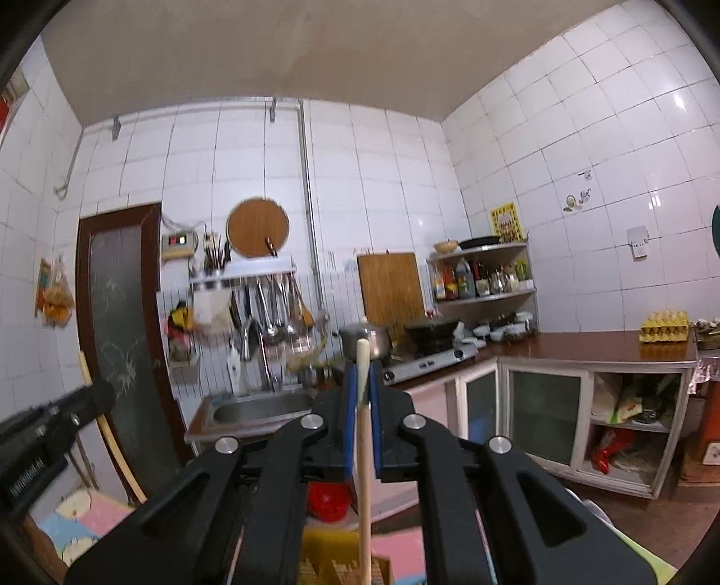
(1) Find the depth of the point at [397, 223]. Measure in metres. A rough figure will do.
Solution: 1.90
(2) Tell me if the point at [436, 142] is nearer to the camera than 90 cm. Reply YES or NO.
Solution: NO.
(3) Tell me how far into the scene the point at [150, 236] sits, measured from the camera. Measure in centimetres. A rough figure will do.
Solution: 124
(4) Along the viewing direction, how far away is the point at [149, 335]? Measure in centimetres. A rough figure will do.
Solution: 120
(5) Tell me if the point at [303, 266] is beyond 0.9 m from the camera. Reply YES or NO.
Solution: YES.
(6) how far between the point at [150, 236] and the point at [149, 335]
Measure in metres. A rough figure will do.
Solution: 0.57
